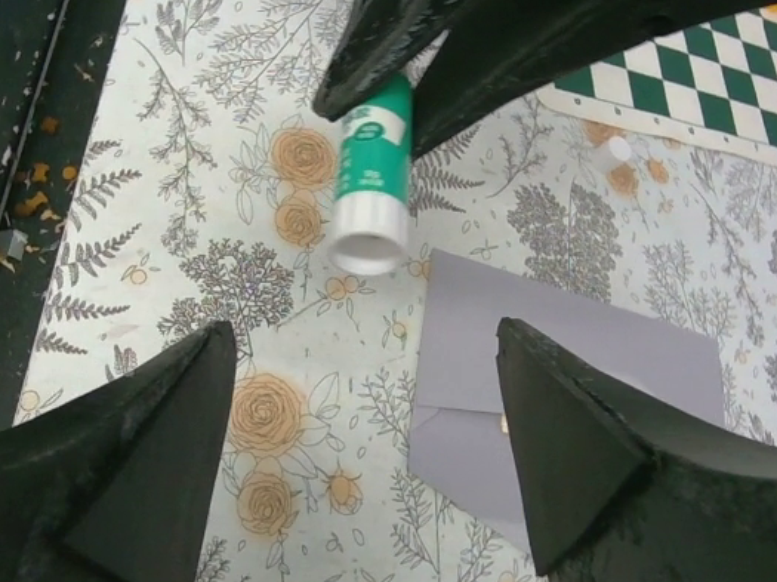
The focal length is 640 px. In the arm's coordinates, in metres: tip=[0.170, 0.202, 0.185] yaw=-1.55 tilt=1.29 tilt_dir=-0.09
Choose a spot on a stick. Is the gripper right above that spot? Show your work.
Stick: pixel (373, 182)
Spot straight below the gripper: (232, 431)
Offset right in the image: about 0.000 m
Offset up in the image: about 0.035 m
Image right, in the arm's axes = (cos(yaw), sin(yaw)) = (cos(-1.55), sin(-1.55)) = (0.021, -1.000)
Image up, in the arm's axes = (-sin(yaw), cos(yaw)) = (1.000, 0.021)
Move = offset right * image right + offset up * image up = 0.000 * (0.021, -1.000) + 0.035 * (1.000, 0.021) = (0.035, 0.001) m
New position = tip + move = (0.170, 0.202) + (0.035, 0.001) = (0.205, 0.203) m
Distance to move = sqrt(0.035^2 + 0.001^2) = 0.035 m
Lined up (within 0.02 m)? 0.035 >= 0.02, so no
